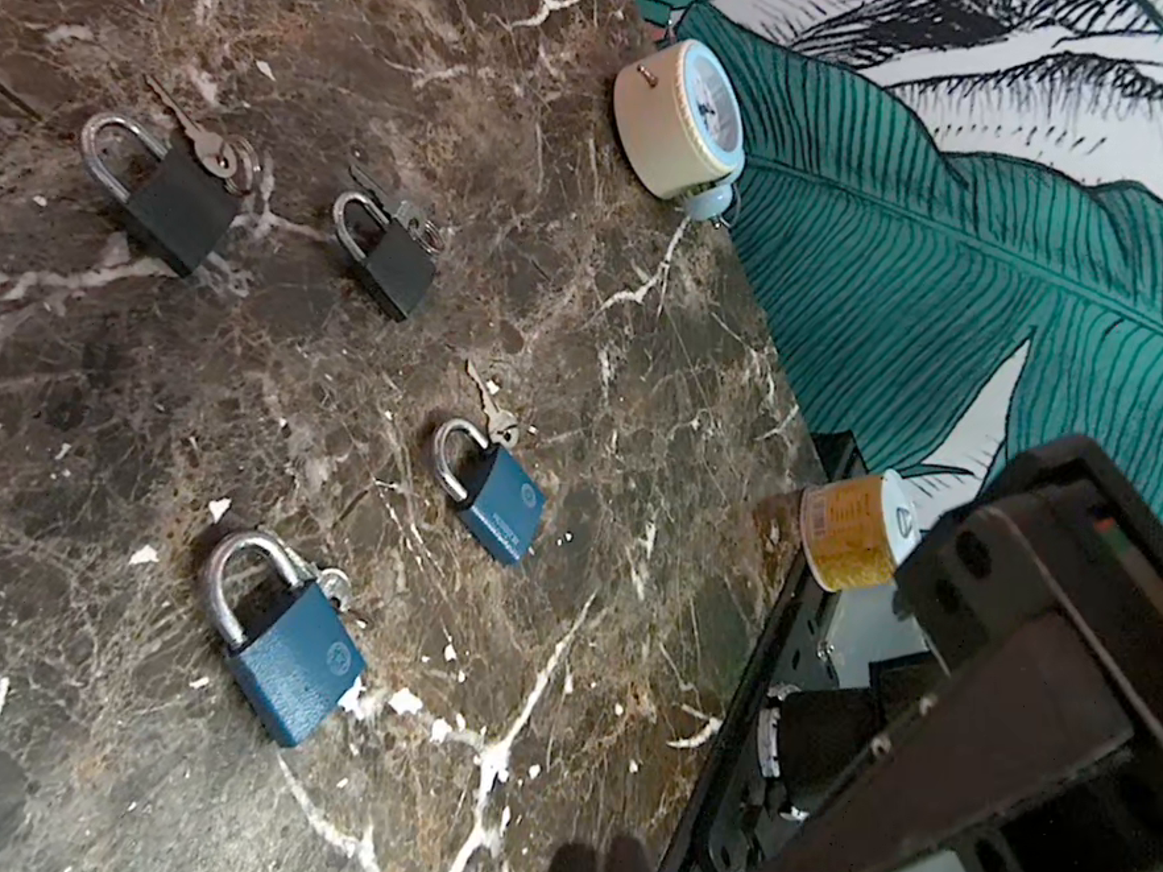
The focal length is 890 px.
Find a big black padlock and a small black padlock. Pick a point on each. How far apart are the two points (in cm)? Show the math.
Big black padlock: pixel (176, 210), depth: about 29.2 cm
Small black padlock: pixel (393, 265), depth: about 36.5 cm
Offset in the image plane: about 5.6 cm
Depth offset = 36.5 - 29.2 = 7.3 cm
Straight-line distance = sqrt(offset in the image plane^2 + depth offset^2) = sqrt(5.6^2 + 7.3^2) = 9.2 cm
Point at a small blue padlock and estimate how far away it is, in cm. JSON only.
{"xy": [499, 507], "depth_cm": 38.0}
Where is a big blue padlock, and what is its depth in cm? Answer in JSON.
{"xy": [294, 658], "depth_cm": 28.6}
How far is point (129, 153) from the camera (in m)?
0.296
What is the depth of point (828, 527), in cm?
63.6
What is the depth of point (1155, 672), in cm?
12.9
